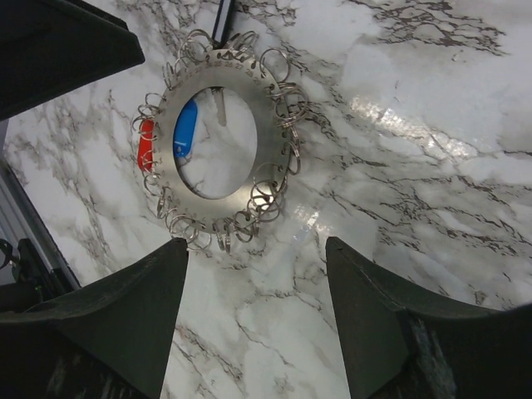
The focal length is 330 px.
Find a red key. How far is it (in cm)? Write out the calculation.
Pixel: (145, 157)
Edge pixels: (144, 170), (146, 120)
Size in the image = sqrt((146 - 144)^2 + (170 - 120)^2) = 50 px
Physical size ≈ 4.6 cm
Depth = focal length * physical size / size in the image = 330 * 4.6 / 50 = 30.4 cm
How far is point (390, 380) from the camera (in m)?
0.071
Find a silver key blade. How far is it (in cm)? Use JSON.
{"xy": [217, 91], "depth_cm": 25.5}
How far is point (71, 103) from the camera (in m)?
0.390
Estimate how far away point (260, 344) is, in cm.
23.6
